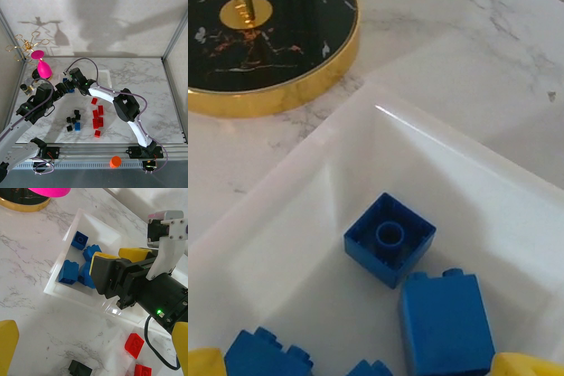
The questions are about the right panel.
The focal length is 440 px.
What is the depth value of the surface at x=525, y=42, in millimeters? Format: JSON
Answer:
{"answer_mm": 320}
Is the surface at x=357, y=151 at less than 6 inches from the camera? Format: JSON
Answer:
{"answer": false}
